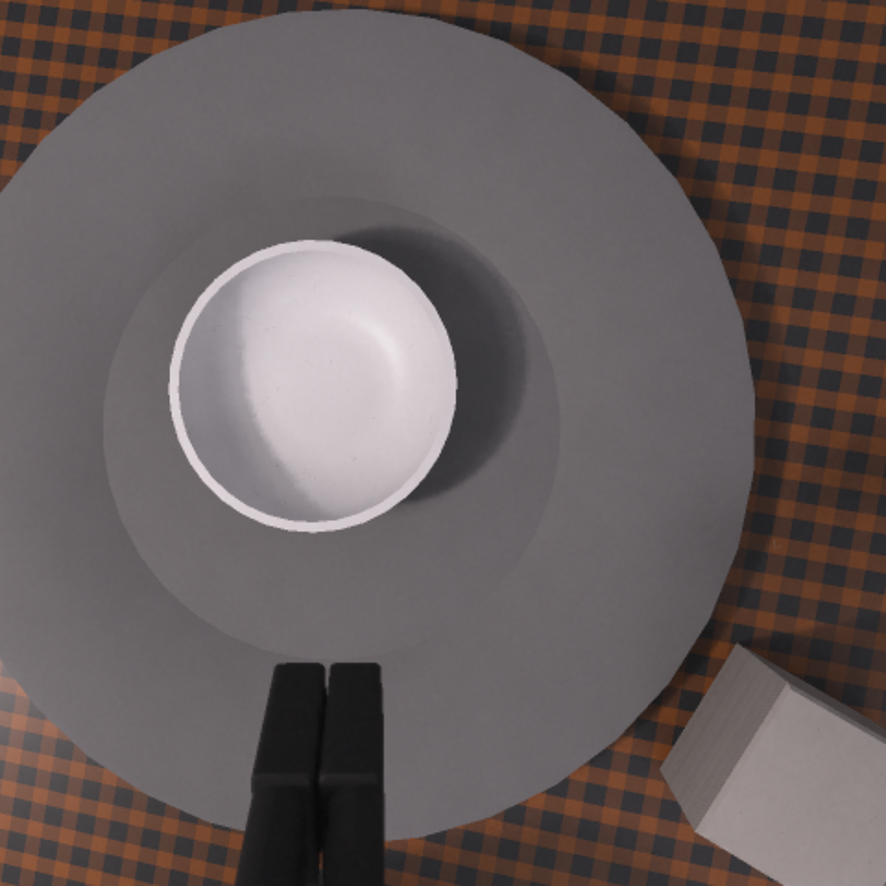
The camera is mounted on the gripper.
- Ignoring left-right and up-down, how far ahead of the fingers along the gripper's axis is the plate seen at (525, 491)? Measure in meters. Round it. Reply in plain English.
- Along the gripper's pointing direction, the plate seen at (525, 491) lies ahead of the fingertips by 0.13 m.
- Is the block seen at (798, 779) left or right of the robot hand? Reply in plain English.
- Horizontally, the block seen at (798, 779) is offset from the gripper to the right.
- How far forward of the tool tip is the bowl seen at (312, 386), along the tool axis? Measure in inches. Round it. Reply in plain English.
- Looking down the gripper's axis, the fingertips are behind the bowl seen at (312, 386) by 6 in.
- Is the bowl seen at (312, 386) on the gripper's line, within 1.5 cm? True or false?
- False.
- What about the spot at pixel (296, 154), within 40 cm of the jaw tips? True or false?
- True.
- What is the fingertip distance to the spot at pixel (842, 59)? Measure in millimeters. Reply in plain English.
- The gap from the gripper tips to the spot at pixel (842, 59) is around 257 mm.
